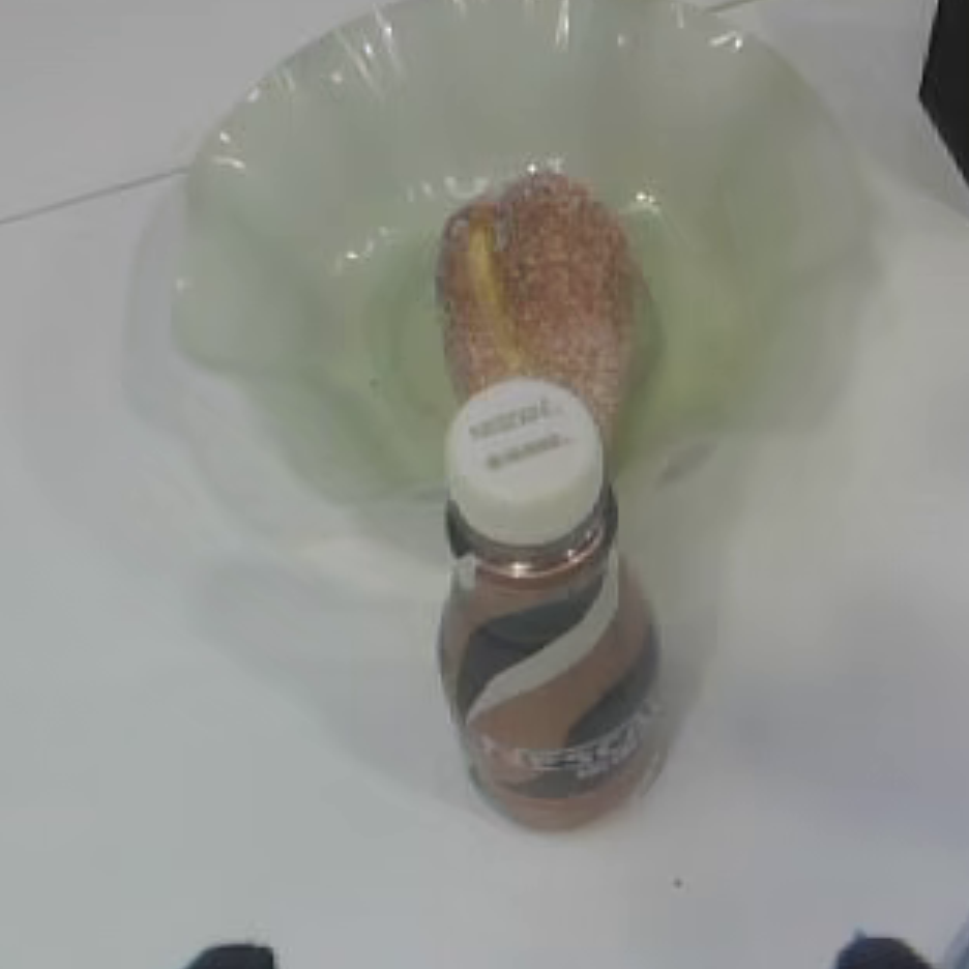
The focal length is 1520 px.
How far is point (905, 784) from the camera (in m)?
0.44
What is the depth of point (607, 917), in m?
0.43
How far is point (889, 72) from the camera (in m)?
0.57
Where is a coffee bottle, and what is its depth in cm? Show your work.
Position in the image: (551, 635)
Endpoints: (441, 632), (632, 576)
Apparent span = sqrt((632 - 441)^2 + (632 - 576)^2) = 199 px
Physical span: about 4.8 cm
Depth = focal length * physical span / apparent span = 1520 * 4.8 / 199 = 36.7 cm
